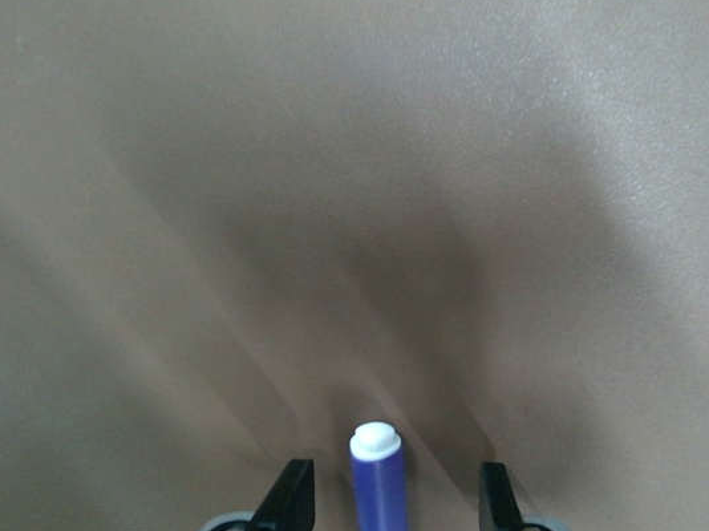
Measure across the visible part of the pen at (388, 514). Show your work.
Physical size: about 1.5 cm
Opposite edges: (357, 517), (406, 513)
Size in pixels = sqrt((406 - 357)^2 + (517 - 513)^2) = 49 px
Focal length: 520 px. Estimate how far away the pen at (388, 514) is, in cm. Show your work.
Depth = focal length * physical size / size in pixels = 520 * 1.5 / 49 = 15.9 cm
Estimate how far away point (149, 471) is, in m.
0.168
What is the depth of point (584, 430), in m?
0.144
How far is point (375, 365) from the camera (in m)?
0.147
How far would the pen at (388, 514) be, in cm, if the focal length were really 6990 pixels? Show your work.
Depth = focal length * physical size / size in pixels = 6990 * 1.5 / 49 = 214.0 cm
